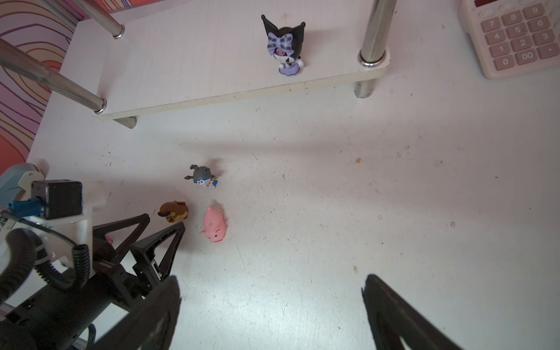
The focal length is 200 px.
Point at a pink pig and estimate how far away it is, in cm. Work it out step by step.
Position in the image: (213, 220)
Endpoints: (203, 223), (226, 227)
Size in the image = sqrt((226 - 203)**2 + (227 - 223)**2) = 23 px
Actual size ~ 3.5 cm
Depth = focal length * actual size / size in the image = 200 * 3.5 / 23 = 30.4 cm
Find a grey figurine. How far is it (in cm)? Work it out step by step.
Position in the image: (203, 178)
Endpoints: (193, 171), (217, 182)
Size in the image = sqrt((217 - 193)**2 + (182 - 171)**2) = 26 px
Actual size ~ 4.4 cm
Depth = focal length * actual size / size in the image = 200 * 4.4 / 26 = 33.8 cm
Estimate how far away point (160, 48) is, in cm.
36.1
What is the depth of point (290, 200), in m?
0.300
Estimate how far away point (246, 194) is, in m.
0.322
